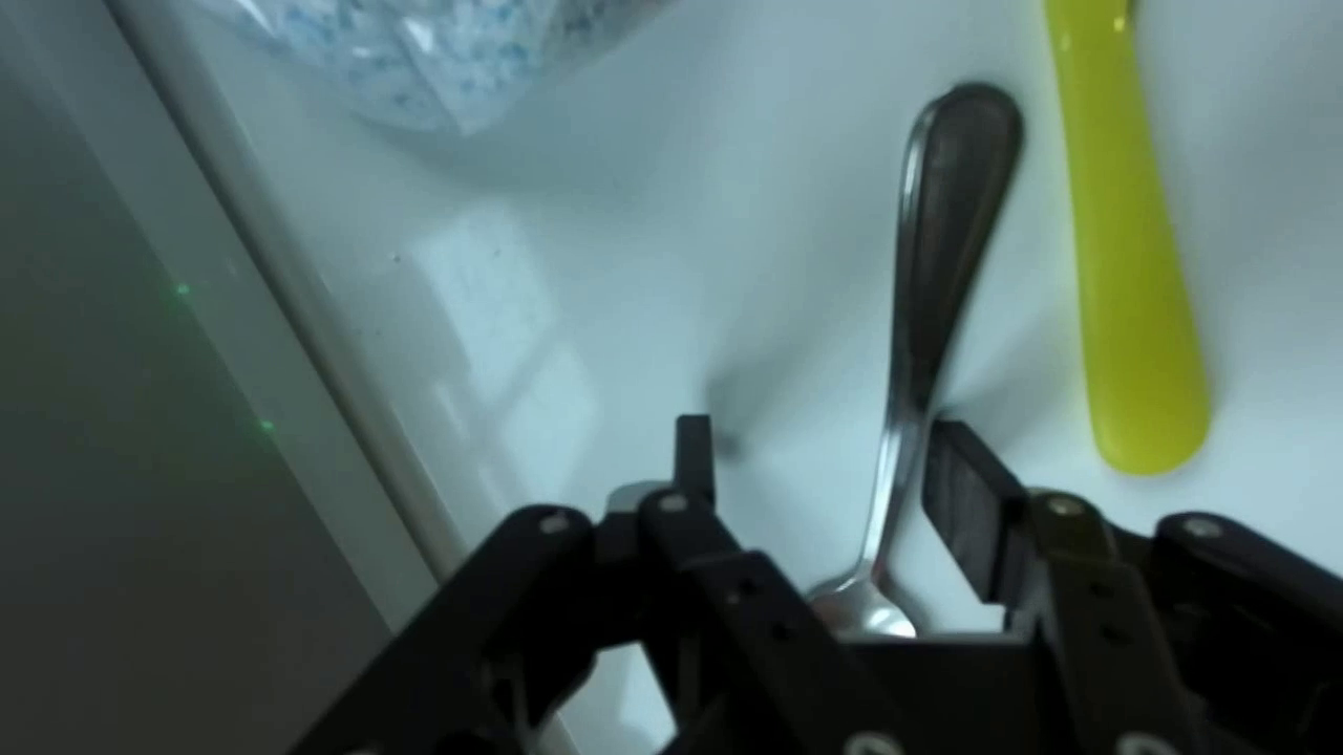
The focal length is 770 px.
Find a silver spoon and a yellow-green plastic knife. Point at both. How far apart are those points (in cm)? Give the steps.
Silver spoon: pixel (962, 148), depth: about 13.8 cm
Yellow-green plastic knife: pixel (1139, 337), depth: about 14.8 cm
Offset across the image: about 5.0 cm
Depth offset = 14.8 - 13.8 = 1.0 cm
Total distance = sqrt(offset across the image^2 + depth offset^2) = sqrt(5.0^2 + 1.0^2) = 5.1 cm
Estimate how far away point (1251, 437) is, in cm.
15.8
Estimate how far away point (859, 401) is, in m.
0.166
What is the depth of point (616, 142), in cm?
14.9
